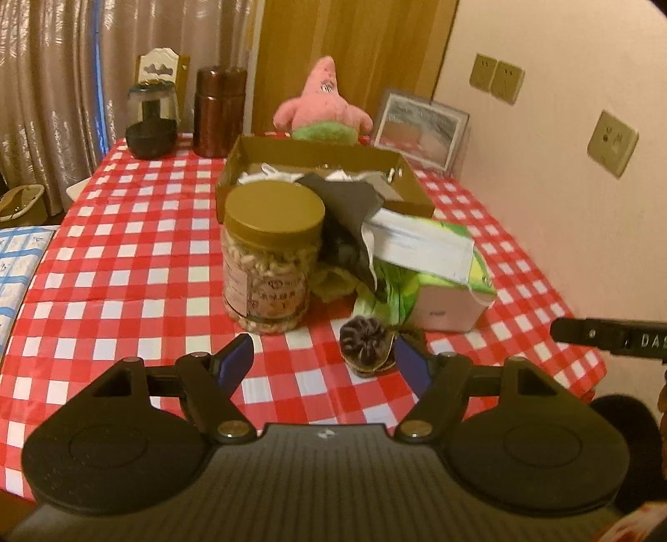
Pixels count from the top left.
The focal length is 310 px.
hey which is further back, the surface at (465, 105) or the surface at (308, 346)
The surface at (465, 105)
From where this photo was taken, how far away is the surface at (286, 307)?
30.5 centimetres
How much distance separates the camera from the surface at (214, 372)?
9.7 centimetres
For this image, determine the depth of the surface at (525, 176).
51.9 centimetres
Out of the surface at (223, 144) and the surface at (147, 63), which one is the farther away?
The surface at (147, 63)
How much is the distance from the surface at (286, 307) to the surface at (223, 144)?
45.1 centimetres
